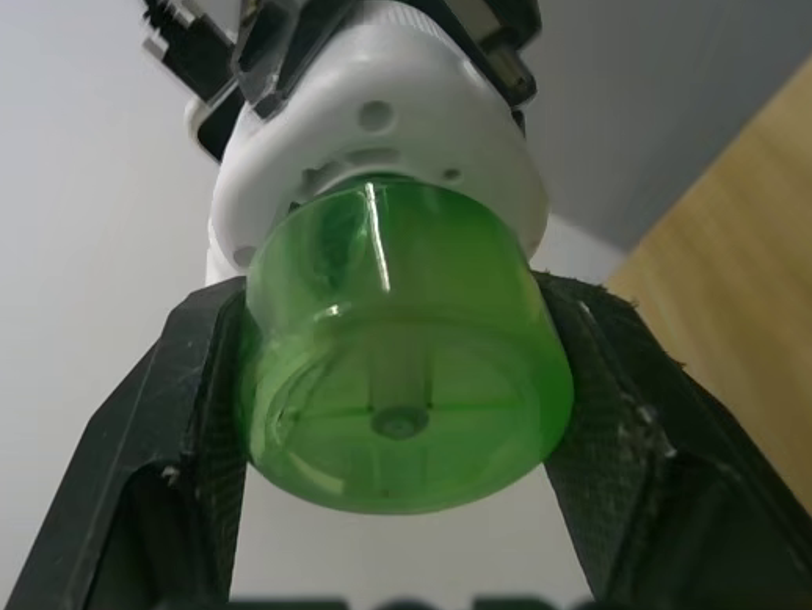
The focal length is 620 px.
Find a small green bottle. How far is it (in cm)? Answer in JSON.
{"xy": [406, 380], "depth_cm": 7.2}
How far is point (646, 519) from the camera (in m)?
0.063
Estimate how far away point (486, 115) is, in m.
0.096
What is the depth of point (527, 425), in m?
0.076
